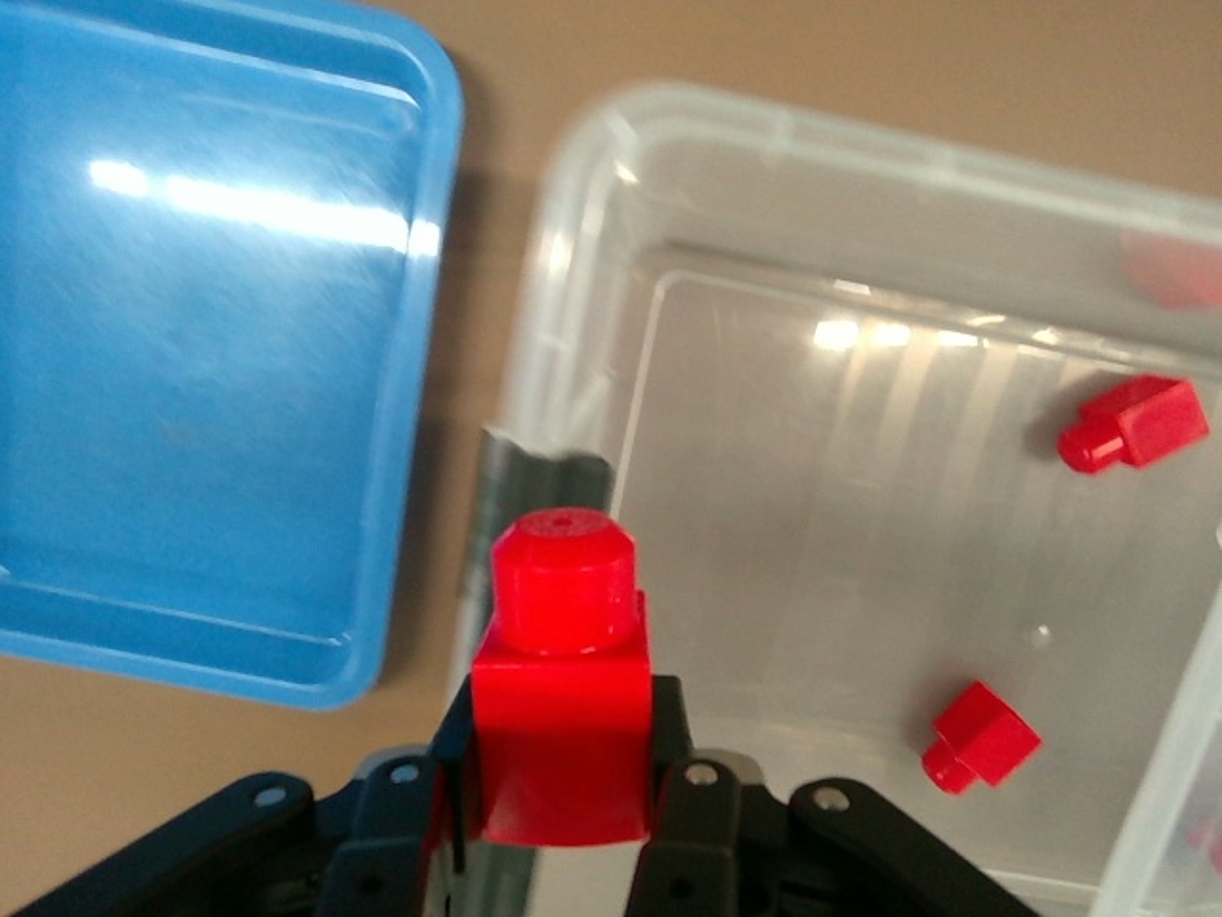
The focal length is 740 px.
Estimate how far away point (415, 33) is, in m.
0.307
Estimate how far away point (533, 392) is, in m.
0.204
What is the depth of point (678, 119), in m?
0.187
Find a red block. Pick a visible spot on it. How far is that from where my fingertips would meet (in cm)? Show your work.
Where the fingertips would meet: pixel (570, 746), depth ≈ 16.4 cm
Red block: pixel (558, 688), depth ≈ 12.9 cm
Forward = object depth - fingertip depth = 12.9 - 16.4 = -3.5 cm
Right of the fingertips ≈ 0.0 cm
Down from the fingertips ≈ -2.4 cm
Total distance = sqrt(forward^2 + right^2 + down^2) = sqrt((-3.5)^2 + 0.0^2 + (-2.4)^2) = 4.2 cm
